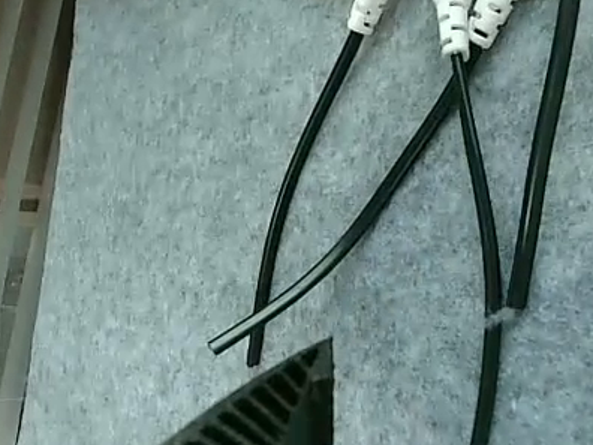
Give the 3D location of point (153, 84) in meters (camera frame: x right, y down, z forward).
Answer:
(-0.069, -0.066, 0.340)

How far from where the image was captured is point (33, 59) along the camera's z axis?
454 millimetres

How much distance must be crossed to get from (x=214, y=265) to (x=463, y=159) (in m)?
0.124

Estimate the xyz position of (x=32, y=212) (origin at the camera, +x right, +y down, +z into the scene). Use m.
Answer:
(-0.169, -0.006, 0.457)

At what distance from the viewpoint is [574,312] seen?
0.527 ft

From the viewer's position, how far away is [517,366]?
0.170m

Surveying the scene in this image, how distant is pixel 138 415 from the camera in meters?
0.306

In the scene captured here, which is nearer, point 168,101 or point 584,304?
point 584,304

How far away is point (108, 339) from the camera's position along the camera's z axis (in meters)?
0.337

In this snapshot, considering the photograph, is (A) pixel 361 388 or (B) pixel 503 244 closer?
(B) pixel 503 244

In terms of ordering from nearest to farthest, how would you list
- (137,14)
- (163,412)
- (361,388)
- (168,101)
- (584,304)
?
1. (584,304)
2. (361,388)
3. (163,412)
4. (168,101)
5. (137,14)

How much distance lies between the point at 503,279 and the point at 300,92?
0.114 m

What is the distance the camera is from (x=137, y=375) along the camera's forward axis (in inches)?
12.27

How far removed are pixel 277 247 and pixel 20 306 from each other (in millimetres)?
265

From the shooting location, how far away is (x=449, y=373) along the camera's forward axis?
18.6 centimetres

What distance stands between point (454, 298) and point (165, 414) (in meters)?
0.155

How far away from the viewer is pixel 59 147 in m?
0.454

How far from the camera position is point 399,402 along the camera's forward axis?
198 millimetres

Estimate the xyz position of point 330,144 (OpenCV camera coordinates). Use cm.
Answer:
(1.2, -2.7, 23.8)

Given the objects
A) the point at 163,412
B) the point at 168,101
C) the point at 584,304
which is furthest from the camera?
the point at 168,101

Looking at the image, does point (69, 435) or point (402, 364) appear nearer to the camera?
point (402, 364)

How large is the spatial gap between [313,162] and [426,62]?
0.055m
